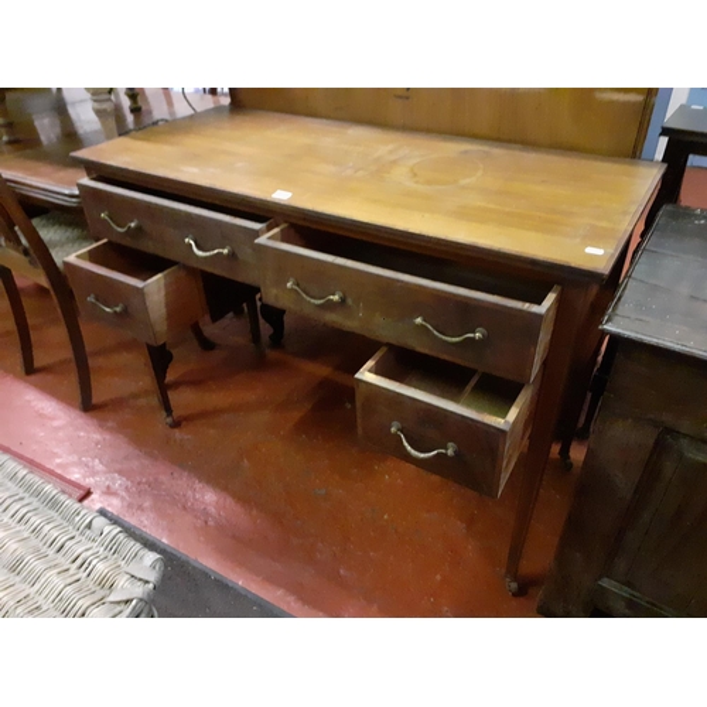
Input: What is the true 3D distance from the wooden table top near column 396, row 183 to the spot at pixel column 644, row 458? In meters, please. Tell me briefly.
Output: Around 0.7 meters, point to point.
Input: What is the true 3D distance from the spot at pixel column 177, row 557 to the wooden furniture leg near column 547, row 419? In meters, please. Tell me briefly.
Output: Around 0.9 meters, point to point.
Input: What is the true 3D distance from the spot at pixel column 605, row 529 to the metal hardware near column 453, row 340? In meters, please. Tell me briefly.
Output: Around 0.4 meters, point to point.
